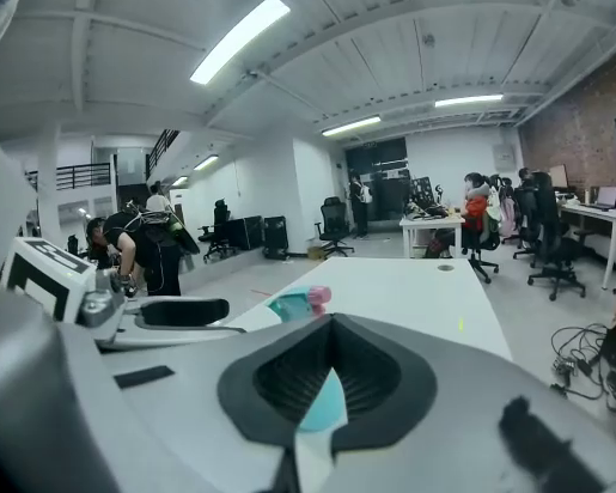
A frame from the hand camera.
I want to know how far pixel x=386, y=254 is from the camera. The depth is 328.1 cm.
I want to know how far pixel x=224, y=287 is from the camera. The depth is 286.6 cm.
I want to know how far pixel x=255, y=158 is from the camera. The depth is 394.7 cm.
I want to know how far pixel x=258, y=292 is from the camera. The depth is 255.5 cm.
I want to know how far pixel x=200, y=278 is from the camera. The depth is 312.2 cm.
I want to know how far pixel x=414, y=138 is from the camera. The depth is 391.3 cm.
